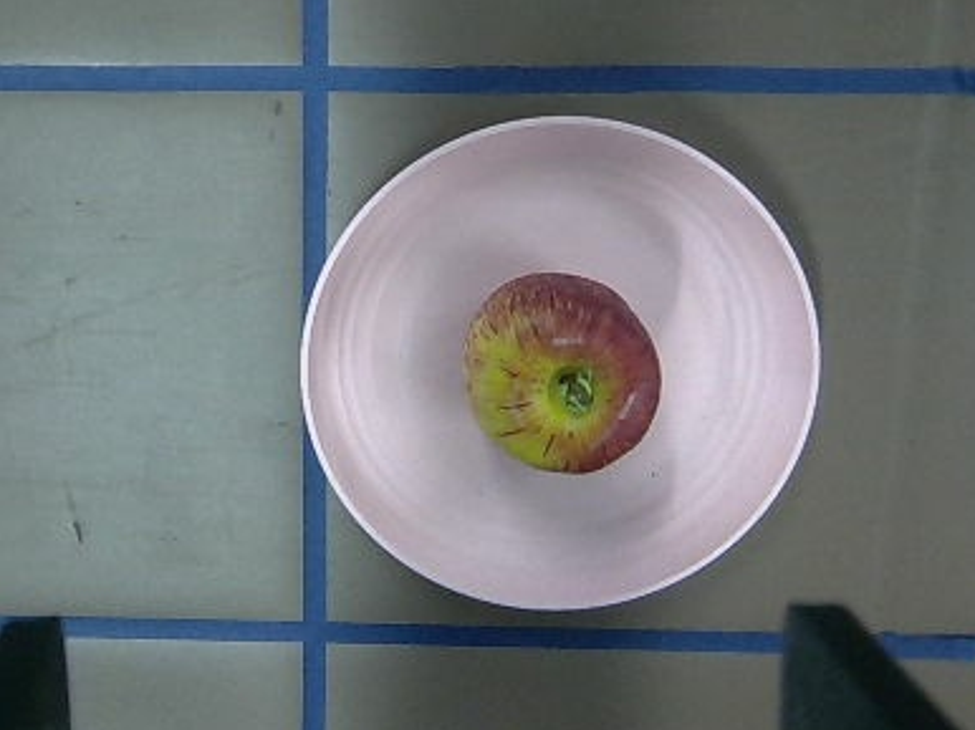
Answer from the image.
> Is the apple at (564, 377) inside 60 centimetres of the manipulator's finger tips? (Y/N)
Y
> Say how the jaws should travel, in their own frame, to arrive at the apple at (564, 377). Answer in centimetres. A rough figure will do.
Move 7 centimetres to the right, 2 centimetres down and 24 centimetres forward.
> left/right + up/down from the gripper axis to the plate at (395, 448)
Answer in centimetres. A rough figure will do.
The sideways and vertical offset from the gripper's axis to the plate at (395, 448) is 2 centimetres to the right and 7 centimetres down.
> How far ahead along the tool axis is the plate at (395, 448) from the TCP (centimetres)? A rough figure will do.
I'd say 32 centimetres.
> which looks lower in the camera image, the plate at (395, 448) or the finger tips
In the camera image, the finger tips appear lower than the plate at (395, 448).
